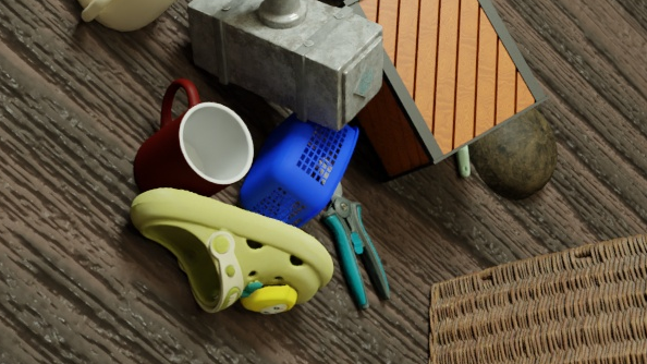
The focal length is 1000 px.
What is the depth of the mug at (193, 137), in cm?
87.2
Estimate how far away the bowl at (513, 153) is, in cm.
115.2
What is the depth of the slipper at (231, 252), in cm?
84.4
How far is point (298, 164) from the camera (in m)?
0.894
